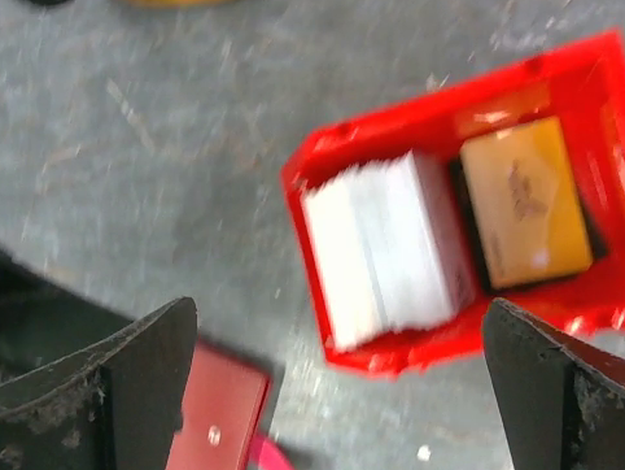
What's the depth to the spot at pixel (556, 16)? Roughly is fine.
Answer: Looks like 28cm.
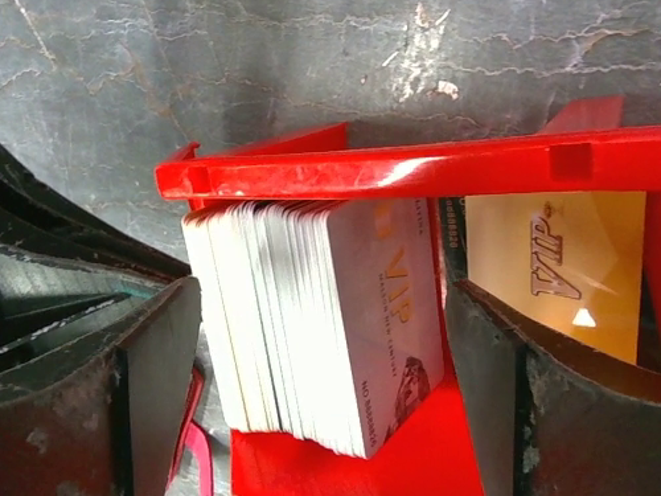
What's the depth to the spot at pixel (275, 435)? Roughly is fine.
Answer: Looks like 19cm.
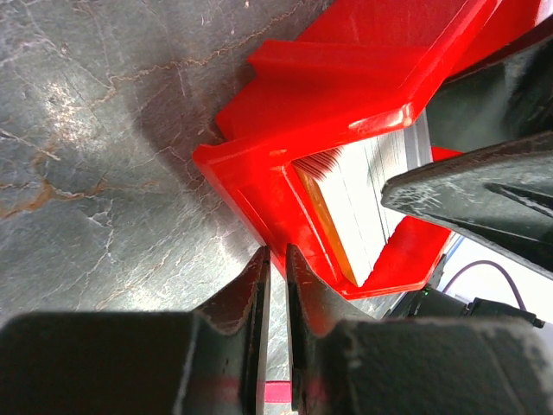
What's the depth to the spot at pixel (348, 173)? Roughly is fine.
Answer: Looks like 13cm.
